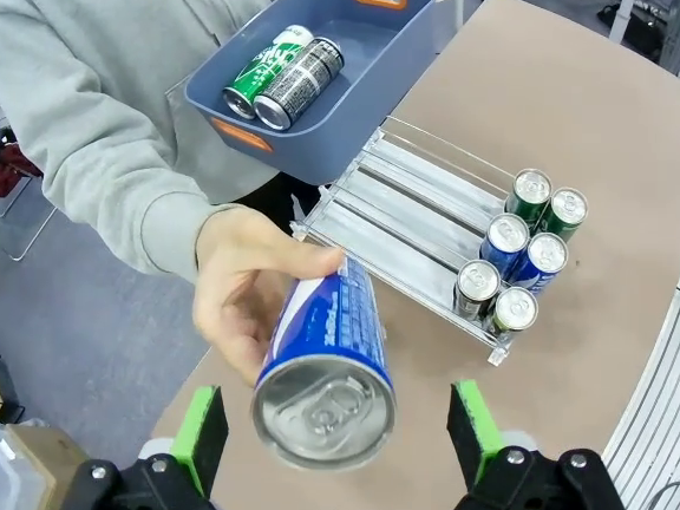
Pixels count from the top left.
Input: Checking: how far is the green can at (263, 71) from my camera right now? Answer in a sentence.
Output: Seen from the camera, the green can at (263, 71) lies at a depth of 46.2 centimeters.
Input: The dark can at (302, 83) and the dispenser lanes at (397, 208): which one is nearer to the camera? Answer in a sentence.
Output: Of the two, the dark can at (302, 83) and the dispenser lanes at (397, 208), the one nearest the camera is the dark can.
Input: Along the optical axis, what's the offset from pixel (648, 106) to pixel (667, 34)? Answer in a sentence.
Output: Relative to pixel (648, 106), pixel (667, 34) is further back by 98.2 centimeters.
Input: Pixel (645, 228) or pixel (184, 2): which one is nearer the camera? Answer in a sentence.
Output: Of the two, pixel (645, 228) and pixel (184, 2), the one nearest the camera is pixel (184, 2).
